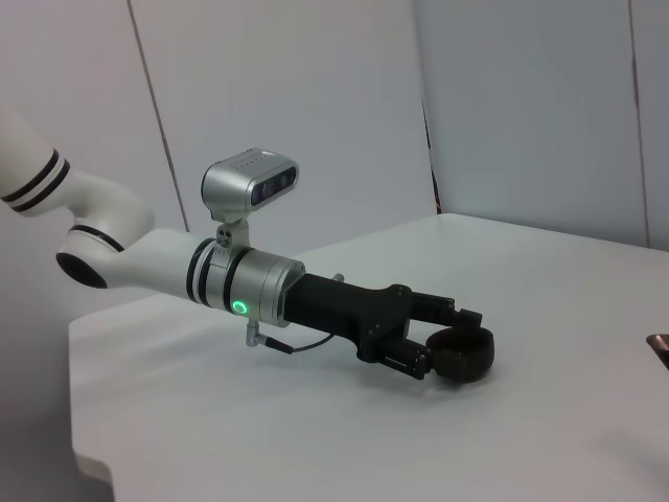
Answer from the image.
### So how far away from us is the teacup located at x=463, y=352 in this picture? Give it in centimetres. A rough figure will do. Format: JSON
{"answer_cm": 47}

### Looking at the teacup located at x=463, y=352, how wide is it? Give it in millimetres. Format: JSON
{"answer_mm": 46}

